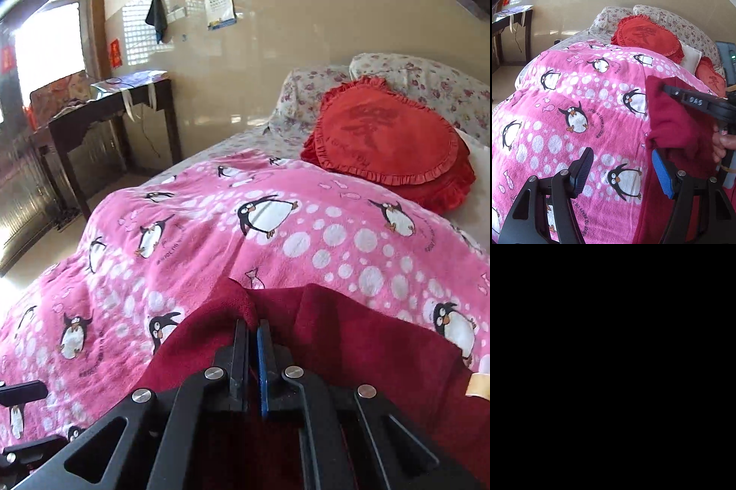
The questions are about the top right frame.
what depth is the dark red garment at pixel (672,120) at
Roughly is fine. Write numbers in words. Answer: fifteen centimetres
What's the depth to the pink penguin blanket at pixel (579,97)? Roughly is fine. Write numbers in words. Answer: nineteen centimetres
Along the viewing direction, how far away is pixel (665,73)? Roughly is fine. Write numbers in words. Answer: twenty-four centimetres
